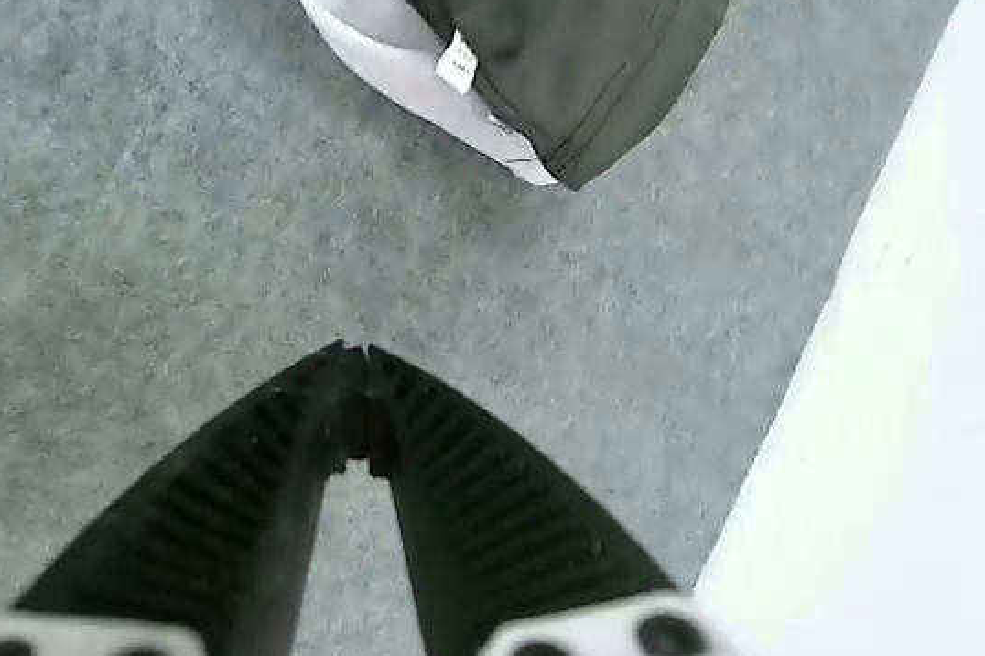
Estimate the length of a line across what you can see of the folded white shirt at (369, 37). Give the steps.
Real size: about 2.7 cm
Edges: (342, 61), (409, 4)
Size in the image = sqrt((409 - 342)^2 + (61 - 4)^2) = 88 px
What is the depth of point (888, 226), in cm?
49.9
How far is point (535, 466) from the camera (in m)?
0.10
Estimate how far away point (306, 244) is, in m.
0.28
